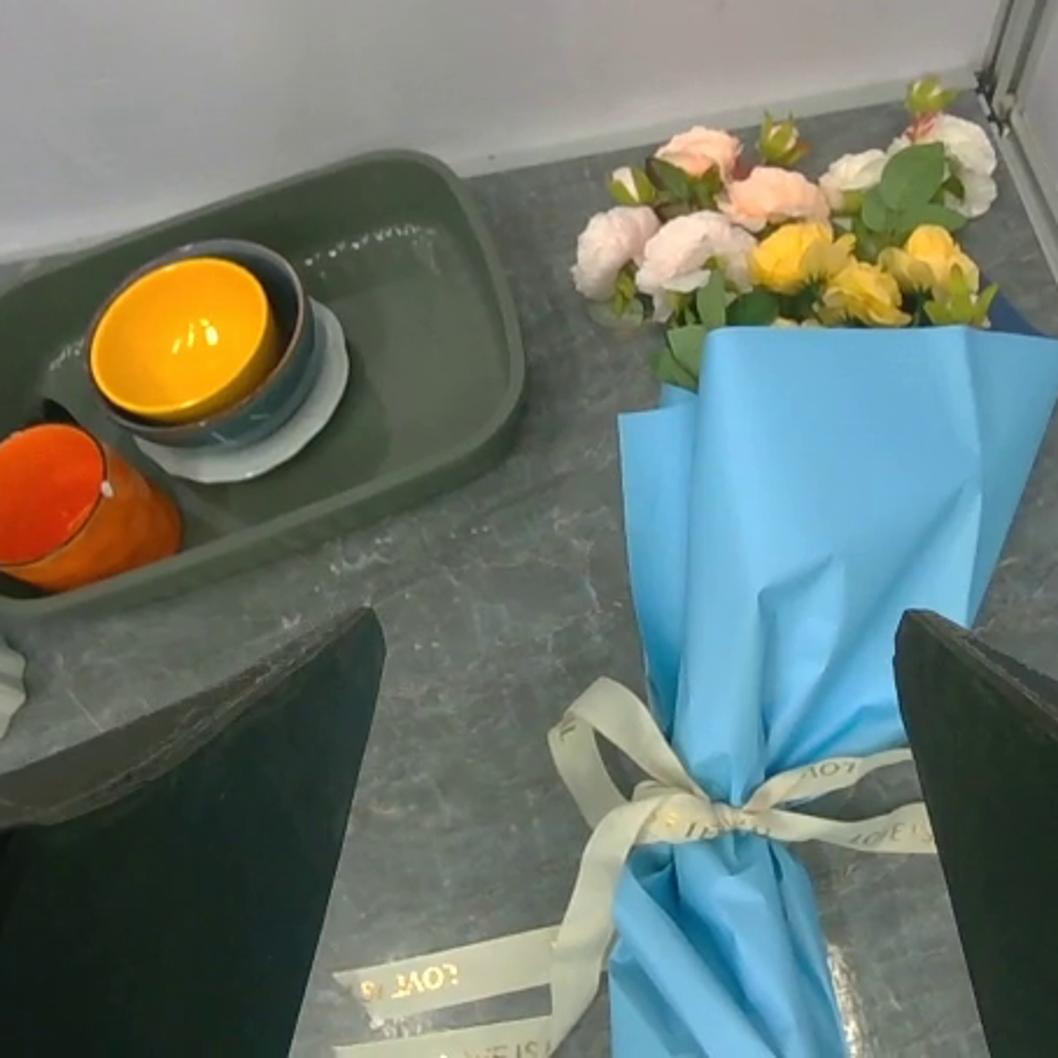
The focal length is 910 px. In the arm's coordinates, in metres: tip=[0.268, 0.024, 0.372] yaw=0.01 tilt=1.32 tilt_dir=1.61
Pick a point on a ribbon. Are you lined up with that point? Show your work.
Ribbon: at (667, 812)
Where the gripper would land if it went straight down: (717, 828)
Error right in the image ≈ -0.022 m
Error up in the image ≈ 0.007 m
Image right, in the arm's axes = (cos(yaw), sin(yaw)) = (cos(0.01), sin(0.01)) = (1.000, 0.010)
Image up, in the arm's axes = (-sin(yaw), cos(yaw)) = (-0.010, 1.000)
Move = error right * image right + error up * image up = -0.022 * (1.000, 0.010) + 0.007 * (-0.010, 1.000) = (-0.022, 0.007) m
New position = tip + move = (0.268, 0.024) + (-0.022, 0.007) = (0.246, 0.031) m
Distance to move = sqrt((-0.022)^2 + 0.007^2) = 0.023 m
Lined up (within 0.02 m)? 0.023 >= 0.02, so no
